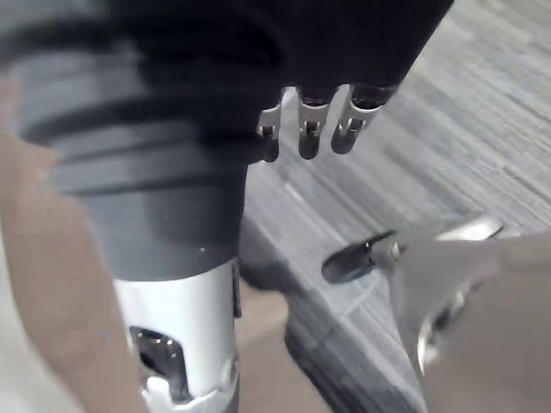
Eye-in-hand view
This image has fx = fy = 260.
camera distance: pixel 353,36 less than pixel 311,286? Yes.
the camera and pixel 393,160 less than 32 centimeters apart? No.
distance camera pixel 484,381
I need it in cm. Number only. 9.4
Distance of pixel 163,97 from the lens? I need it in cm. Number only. 4.6
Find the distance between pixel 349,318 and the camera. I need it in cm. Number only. 57.8
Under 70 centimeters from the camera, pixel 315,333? Yes.
